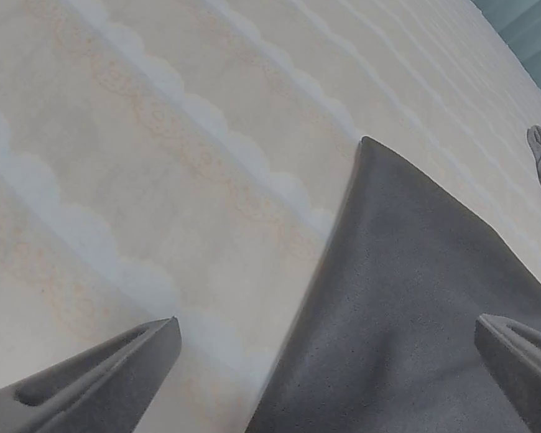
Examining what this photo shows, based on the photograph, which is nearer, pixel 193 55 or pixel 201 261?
pixel 201 261

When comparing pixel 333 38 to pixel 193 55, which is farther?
pixel 333 38

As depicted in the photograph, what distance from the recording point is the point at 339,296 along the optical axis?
0.452 ft

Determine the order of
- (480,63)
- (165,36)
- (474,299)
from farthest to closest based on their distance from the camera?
(480,63) → (474,299) → (165,36)

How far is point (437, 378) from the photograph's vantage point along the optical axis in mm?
145

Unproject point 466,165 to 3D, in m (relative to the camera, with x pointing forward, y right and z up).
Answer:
(0.272, 0.189, 0.046)

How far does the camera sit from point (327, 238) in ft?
0.527

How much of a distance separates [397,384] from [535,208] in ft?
1.228

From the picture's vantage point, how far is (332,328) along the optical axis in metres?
0.131

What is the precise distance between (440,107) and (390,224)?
0.200 meters

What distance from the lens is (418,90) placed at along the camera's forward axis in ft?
0.910

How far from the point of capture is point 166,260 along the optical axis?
0.392 ft

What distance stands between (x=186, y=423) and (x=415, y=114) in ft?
0.892

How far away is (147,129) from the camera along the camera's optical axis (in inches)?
5.25

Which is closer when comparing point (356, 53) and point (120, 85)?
point (120, 85)

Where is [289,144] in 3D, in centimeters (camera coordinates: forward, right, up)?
(17.0, 1.0, 3.9)

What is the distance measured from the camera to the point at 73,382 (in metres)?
0.062

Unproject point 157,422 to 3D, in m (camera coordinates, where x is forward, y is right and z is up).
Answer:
(0.097, -0.039, -0.068)

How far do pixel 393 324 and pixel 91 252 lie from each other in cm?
13.0

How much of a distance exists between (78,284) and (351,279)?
0.109m

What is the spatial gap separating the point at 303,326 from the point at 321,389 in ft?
0.084

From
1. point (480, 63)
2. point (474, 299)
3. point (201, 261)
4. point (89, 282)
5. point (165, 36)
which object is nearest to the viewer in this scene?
point (89, 282)

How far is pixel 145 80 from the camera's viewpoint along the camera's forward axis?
0.140 m
